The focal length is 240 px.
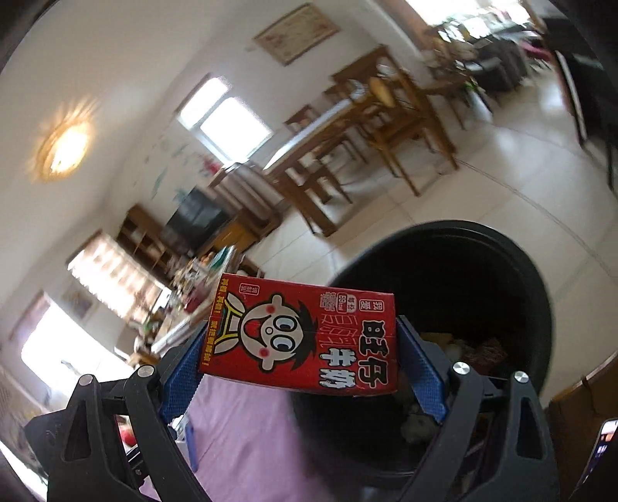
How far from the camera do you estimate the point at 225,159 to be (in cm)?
317.8

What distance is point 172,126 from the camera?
285.6cm

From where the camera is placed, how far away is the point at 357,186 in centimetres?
232.7

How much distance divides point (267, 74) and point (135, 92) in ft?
6.591

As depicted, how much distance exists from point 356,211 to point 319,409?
195.5 centimetres

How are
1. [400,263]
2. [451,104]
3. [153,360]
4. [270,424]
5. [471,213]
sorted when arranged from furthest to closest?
[153,360], [451,104], [471,213], [400,263], [270,424]

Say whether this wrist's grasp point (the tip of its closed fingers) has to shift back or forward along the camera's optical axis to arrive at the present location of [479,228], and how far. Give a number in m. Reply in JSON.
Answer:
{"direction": "forward", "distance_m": 0.063}

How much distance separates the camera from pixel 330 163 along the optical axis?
3146 mm

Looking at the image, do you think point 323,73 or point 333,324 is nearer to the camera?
point 333,324

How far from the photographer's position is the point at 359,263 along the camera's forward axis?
12.30 inches

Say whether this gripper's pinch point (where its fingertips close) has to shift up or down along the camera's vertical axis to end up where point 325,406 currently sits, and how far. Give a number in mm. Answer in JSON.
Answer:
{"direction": "down", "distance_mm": 121}

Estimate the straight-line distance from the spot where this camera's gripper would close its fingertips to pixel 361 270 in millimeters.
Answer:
201

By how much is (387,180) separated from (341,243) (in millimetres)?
753

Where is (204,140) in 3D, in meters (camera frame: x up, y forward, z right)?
(1.790, 3.029, -1.465)

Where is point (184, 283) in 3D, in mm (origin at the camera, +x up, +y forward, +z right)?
(-241, 2330, -1265)

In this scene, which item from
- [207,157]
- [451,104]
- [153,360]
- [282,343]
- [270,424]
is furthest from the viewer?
[207,157]

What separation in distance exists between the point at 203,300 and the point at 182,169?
2.533 metres

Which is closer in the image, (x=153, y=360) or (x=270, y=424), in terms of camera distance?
(x=270, y=424)

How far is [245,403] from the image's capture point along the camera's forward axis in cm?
27.3

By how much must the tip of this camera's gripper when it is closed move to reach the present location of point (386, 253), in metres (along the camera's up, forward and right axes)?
(0.045, 0.167, 0.106)

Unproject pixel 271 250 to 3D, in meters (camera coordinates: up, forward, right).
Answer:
(0.126, 2.812, -0.375)

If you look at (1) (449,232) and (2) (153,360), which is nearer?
(1) (449,232)

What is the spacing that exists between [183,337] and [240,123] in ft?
9.450

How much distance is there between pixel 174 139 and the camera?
2983mm

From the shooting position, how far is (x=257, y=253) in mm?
3058

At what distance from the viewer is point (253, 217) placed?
3374 millimetres

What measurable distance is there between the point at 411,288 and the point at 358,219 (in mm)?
1664
